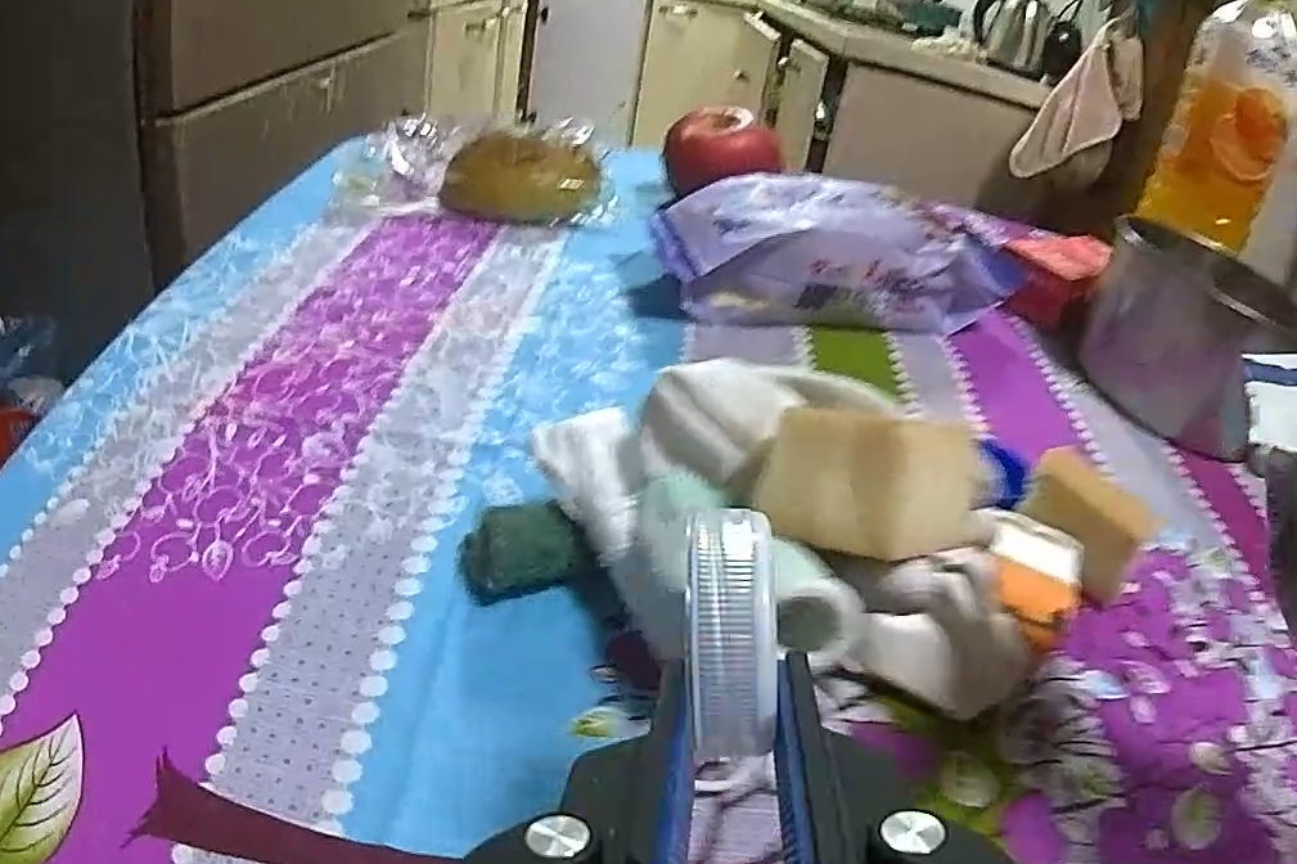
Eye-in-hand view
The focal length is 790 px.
How far back from the lens is the red apple at (719, 142)? No need to be exact. About 451 millimeters.
Determine whether the tan sponge block at (861, 485) is wider than 20 millimeters. Reply YES or NO. YES.
Give the true size of the tan sponge block at (861, 485) along its longest axis. No need to be exact. About 52 millimeters.
Depth estimate for the tan sponge block at (861, 485), please. No need to be exact. About 176 millimeters.
